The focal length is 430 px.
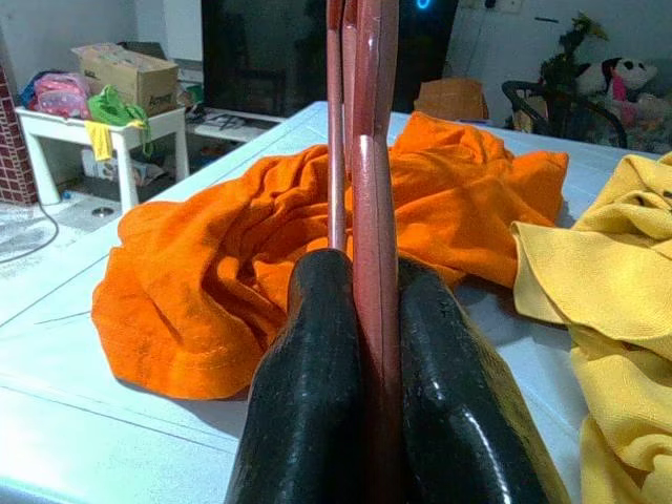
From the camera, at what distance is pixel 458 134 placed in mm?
343

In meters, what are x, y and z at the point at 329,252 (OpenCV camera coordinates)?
(-0.002, 0.001, 0.086)

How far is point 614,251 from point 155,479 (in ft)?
0.824

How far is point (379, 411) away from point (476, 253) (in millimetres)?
190

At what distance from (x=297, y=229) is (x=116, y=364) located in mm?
101

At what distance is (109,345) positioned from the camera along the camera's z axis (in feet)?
0.595

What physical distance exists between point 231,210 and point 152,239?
0.123ft

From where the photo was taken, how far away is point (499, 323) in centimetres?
25.2

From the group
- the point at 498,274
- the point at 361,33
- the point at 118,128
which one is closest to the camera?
the point at 361,33

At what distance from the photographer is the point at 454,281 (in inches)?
8.91

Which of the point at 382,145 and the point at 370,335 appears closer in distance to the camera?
the point at 370,335

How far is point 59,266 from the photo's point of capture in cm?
24.8

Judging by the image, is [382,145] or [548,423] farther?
[548,423]

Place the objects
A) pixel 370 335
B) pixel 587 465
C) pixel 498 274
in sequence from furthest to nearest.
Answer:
pixel 498 274
pixel 587 465
pixel 370 335

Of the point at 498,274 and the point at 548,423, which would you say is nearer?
the point at 548,423

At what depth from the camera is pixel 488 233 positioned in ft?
0.834

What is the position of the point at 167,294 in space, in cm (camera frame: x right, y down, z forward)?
(-6.8, 1.8, 16.8)

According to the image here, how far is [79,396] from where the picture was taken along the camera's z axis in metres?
0.168

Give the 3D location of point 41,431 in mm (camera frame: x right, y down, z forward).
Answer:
(-107, 65, 153)

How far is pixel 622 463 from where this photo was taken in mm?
166

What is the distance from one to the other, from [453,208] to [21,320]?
9.03 inches

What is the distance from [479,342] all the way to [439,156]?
25.0cm

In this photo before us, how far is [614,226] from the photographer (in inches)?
10.30
